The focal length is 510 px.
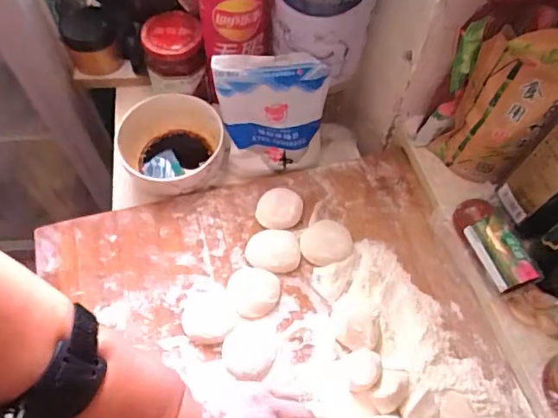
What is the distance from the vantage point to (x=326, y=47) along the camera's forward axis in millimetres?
466

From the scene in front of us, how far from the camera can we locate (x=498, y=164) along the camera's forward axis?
489 mm

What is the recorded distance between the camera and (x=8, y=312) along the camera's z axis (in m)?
0.290

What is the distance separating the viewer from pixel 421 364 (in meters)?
0.445

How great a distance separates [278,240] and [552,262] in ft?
0.821

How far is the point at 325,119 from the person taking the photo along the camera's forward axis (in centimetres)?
55.9

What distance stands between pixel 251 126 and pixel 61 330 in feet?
0.906

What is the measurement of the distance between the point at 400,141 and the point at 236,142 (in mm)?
180

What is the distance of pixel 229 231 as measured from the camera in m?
0.517

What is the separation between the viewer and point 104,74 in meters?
0.630

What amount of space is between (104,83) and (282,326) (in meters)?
0.382

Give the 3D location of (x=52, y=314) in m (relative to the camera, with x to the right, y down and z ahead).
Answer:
(-0.142, 0.066, 0.317)

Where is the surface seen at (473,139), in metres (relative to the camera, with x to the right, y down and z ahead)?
(0.184, -0.066, 0.477)

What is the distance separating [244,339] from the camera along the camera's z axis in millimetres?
465

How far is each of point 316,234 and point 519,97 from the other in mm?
220

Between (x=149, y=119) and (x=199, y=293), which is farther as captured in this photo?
(x=149, y=119)

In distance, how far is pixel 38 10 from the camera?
0.553 metres

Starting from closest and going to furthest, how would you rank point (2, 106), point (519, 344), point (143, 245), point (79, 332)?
1. point (79, 332)
2. point (519, 344)
3. point (143, 245)
4. point (2, 106)

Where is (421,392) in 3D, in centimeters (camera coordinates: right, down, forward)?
(12.0, 15.6, 42.9)

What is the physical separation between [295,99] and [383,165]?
0.135m

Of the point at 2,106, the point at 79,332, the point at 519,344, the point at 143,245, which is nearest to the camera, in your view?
the point at 79,332

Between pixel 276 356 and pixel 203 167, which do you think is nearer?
pixel 276 356
